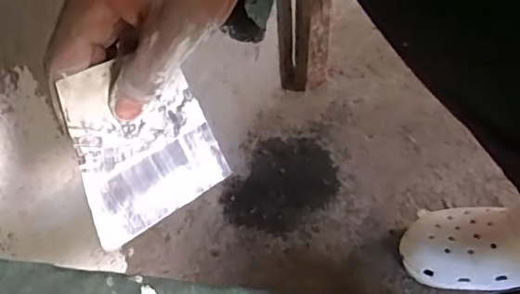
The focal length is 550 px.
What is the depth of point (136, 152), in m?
0.33
